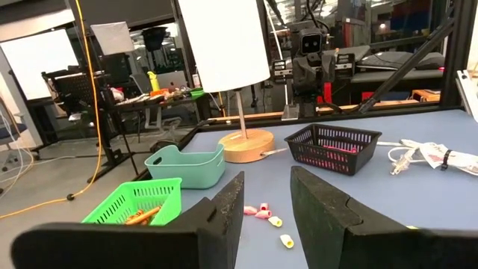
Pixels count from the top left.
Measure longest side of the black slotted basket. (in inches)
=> It comes to about 6.2in.
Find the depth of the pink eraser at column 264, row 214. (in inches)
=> Estimated at 14.2in.
